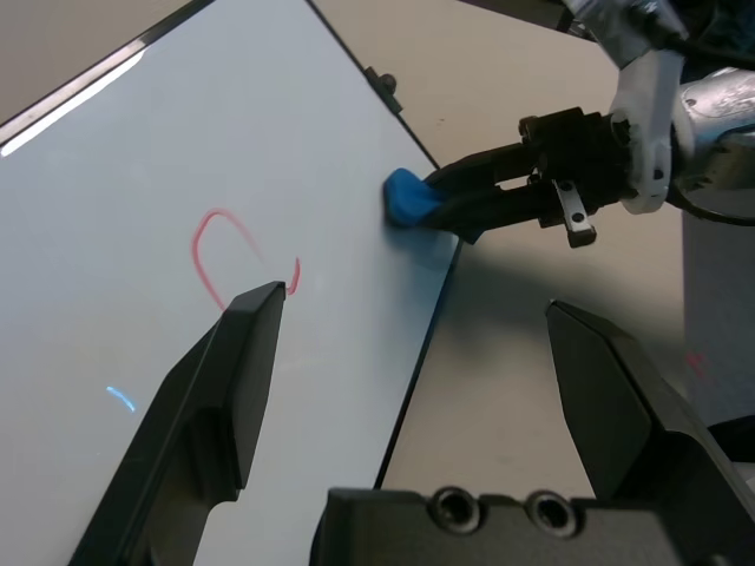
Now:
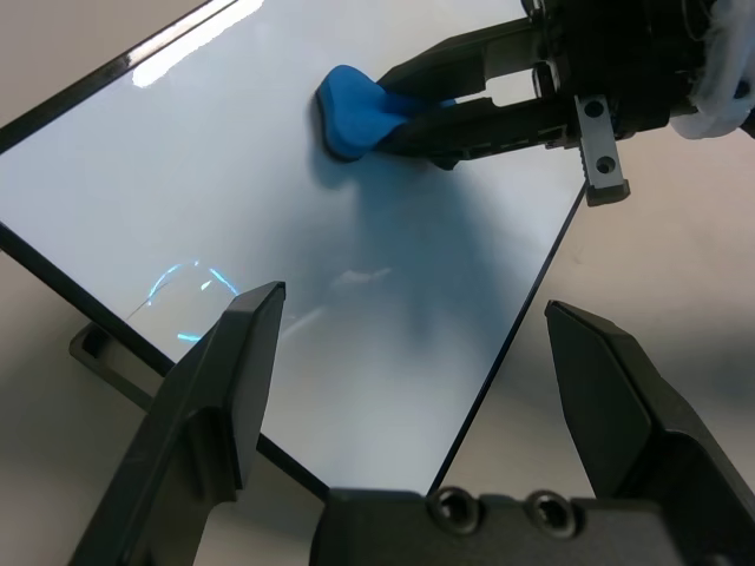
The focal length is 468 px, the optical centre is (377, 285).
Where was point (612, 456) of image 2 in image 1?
on the gripper
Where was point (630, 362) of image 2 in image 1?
on the gripper
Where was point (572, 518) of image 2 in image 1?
on the gripper
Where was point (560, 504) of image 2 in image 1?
on the gripper
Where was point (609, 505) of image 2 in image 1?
on the gripper
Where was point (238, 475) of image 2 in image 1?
on the gripper
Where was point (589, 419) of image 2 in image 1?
on the gripper
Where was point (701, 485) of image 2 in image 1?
on the gripper
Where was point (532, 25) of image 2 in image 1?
moved
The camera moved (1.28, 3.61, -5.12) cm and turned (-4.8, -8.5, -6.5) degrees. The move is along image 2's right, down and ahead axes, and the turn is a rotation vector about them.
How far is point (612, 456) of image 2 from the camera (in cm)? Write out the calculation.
In image 1: it moves with the camera, so can't triangulate
Estimated depth ≈ 8.9 cm
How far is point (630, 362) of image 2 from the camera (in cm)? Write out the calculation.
In image 1: it moves with the camera, so can't triangulate
Estimated depth ≈ 9.1 cm
